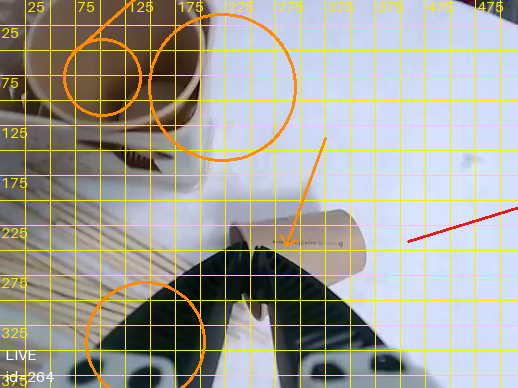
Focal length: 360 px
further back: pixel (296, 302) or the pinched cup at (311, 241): the pinched cup at (311, 241)
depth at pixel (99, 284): 275 mm
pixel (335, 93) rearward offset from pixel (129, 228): 51 mm
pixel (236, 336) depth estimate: 291 mm
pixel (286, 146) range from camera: 322 mm
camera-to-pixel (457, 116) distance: 348 mm
